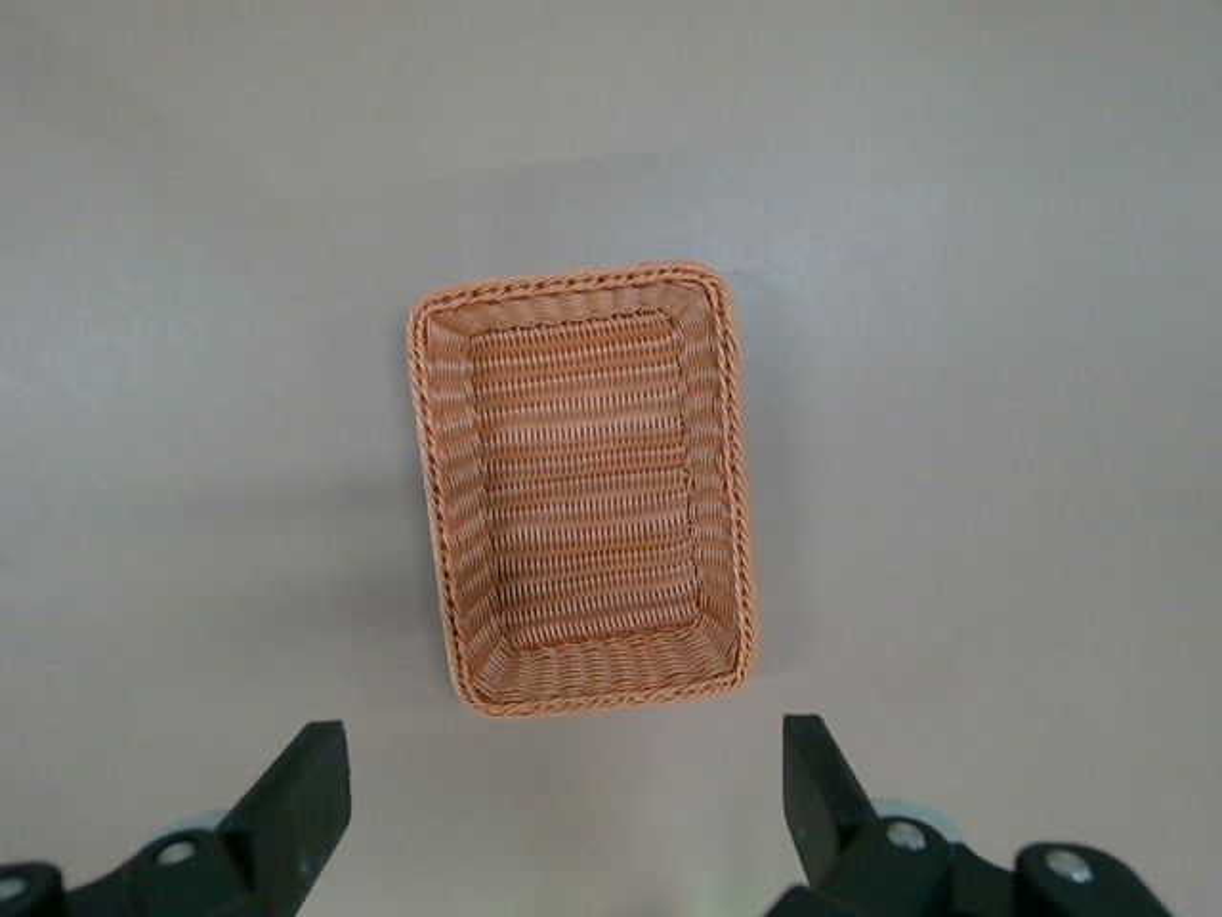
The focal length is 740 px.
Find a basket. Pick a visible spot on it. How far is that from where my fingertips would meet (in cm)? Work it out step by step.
Where the fingertips would meet: pixel (566, 730), depth ≈ 16.4 cm
Basket: pixel (579, 421), depth ≈ 61.4 cm
Ahead = object depth - fingertip depth = 61.4 - 16.4 = 45.0 cm
Right of the fingertips ≈ -1.9 cm
Down from the fingertips ≈ -9.3 cm
Total distance = sqrt(ahead^2 + right^2 + down^2) = sqrt(45.0^2 + (-1.9)^2 + (-9.3)^2) = 46.0 cm
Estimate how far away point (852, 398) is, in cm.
61.4
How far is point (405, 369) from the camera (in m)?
0.61
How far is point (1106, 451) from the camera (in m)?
0.62
